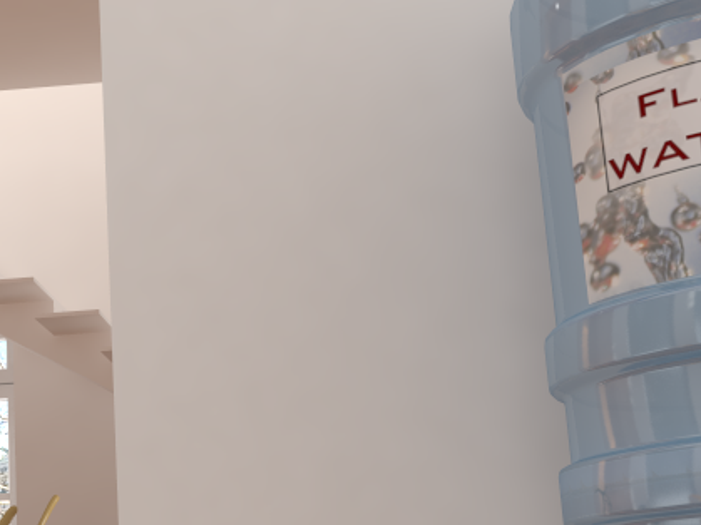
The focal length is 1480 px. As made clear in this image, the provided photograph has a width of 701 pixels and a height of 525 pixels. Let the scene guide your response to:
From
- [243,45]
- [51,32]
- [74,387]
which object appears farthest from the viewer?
[74,387]

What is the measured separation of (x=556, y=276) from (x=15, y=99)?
7.40m

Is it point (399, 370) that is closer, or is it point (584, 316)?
point (584, 316)

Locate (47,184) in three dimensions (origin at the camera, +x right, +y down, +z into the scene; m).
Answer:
(-1.66, -0.43, 8.04)

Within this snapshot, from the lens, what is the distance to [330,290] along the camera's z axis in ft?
4.43

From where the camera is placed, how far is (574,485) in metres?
1.02

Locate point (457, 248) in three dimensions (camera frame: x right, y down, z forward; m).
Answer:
(0.10, -0.01, 1.36)

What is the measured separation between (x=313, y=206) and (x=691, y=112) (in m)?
0.48

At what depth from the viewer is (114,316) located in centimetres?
135

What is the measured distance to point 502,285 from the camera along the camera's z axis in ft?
4.43

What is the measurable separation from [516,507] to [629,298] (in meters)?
0.39

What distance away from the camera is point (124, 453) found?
4.33ft

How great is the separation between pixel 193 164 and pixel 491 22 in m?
0.31

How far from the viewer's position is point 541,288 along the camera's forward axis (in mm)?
1350

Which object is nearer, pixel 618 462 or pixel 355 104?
pixel 618 462

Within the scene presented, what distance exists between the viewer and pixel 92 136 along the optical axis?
8.10 m

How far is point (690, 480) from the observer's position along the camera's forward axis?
3.03 ft

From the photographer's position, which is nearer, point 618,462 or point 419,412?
point 618,462

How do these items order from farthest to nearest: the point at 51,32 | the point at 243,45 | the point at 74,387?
the point at 74,387 → the point at 51,32 → the point at 243,45

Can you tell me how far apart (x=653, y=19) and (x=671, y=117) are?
0.23ft

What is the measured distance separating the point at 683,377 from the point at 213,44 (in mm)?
638

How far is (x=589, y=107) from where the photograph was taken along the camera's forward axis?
1027 millimetres

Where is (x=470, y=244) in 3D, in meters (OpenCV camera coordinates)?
(0.11, -0.02, 1.36)
